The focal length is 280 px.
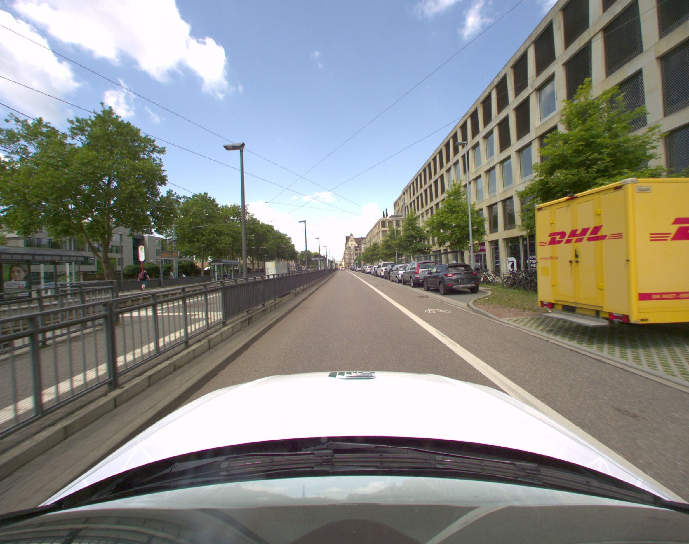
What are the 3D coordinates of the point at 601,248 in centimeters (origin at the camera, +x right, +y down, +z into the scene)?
(459, -42, 500)

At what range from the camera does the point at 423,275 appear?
18.3 metres

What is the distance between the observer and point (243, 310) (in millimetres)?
7390

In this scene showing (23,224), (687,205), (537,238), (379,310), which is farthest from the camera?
(23,224)

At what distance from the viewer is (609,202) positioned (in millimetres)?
4798

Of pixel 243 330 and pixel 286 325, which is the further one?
pixel 286 325

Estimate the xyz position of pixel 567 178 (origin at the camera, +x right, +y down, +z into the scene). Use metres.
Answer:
(7.60, -3.17, 9.51)

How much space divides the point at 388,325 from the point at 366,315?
1.43 meters

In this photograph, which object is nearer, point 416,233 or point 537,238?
point 537,238

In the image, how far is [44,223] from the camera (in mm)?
26834

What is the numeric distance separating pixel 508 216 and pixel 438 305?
71.8 feet

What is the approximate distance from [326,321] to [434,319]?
2.85 m

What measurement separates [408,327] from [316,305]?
503 cm

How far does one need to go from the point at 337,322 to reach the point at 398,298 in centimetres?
636

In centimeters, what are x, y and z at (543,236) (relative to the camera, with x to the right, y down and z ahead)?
(448, -79, 632)

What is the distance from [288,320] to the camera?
763cm

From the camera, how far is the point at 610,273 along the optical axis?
4.86 m

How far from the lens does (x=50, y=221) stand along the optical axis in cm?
2611

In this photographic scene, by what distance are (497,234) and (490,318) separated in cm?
2423

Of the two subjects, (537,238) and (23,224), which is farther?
(23,224)

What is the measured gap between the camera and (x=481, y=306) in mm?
9238

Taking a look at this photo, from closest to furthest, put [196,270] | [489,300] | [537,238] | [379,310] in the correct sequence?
[537,238]
[379,310]
[489,300]
[196,270]

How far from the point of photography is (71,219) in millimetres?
25336
